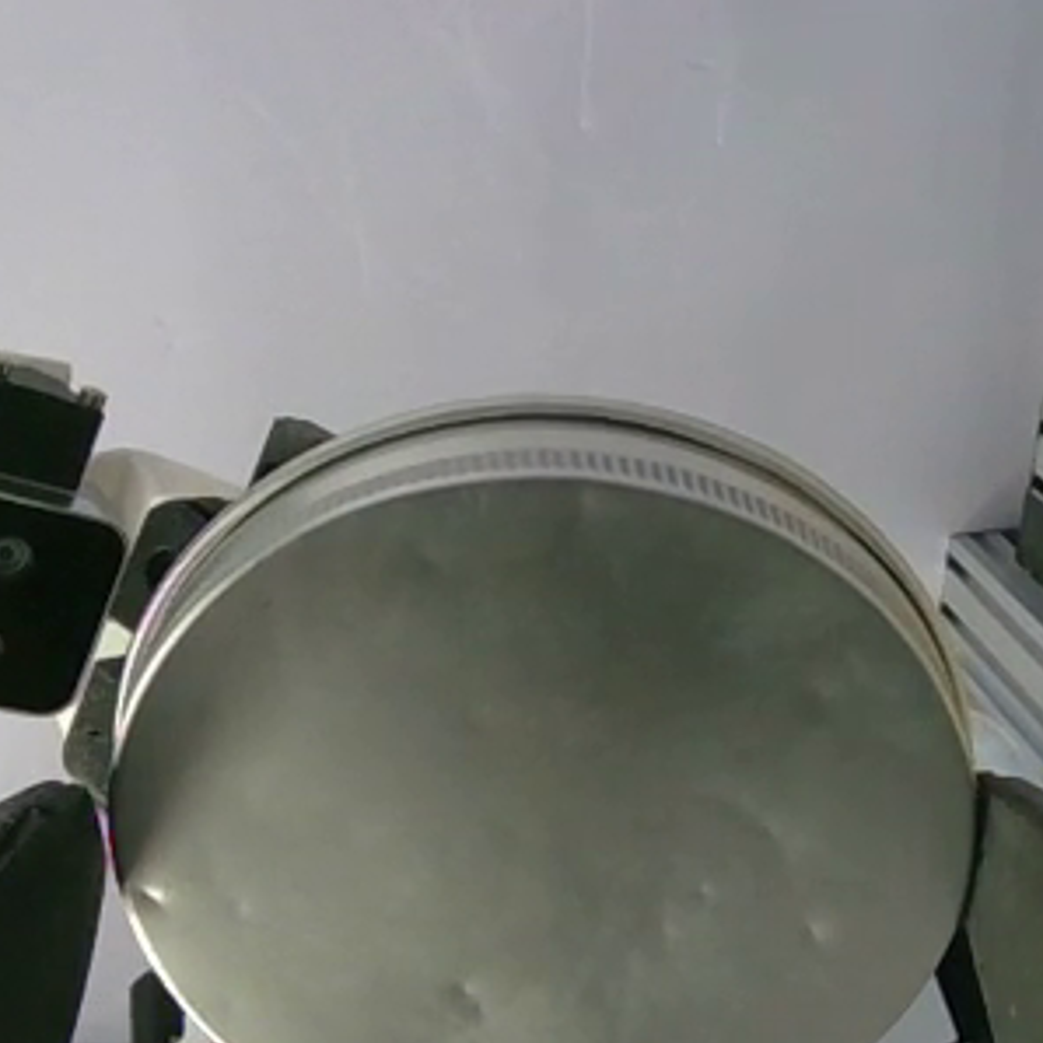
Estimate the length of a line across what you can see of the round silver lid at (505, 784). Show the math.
Real span ≈ 7.9 cm
Edges: (113, 784), (971, 784)
Span in the image = 971 - 113 = 858 px
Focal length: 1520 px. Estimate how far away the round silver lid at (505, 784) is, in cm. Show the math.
Distance = focal length * real span / span in the image = 1520 * 7.9 / 858 = 14.0 cm
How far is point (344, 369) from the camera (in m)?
0.722
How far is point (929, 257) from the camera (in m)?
0.748
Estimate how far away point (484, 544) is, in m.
0.128
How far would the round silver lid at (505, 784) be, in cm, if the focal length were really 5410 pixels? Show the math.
Distance = focal length * real span / span in the image = 5410 * 7.9 / 858 = 49.8 cm
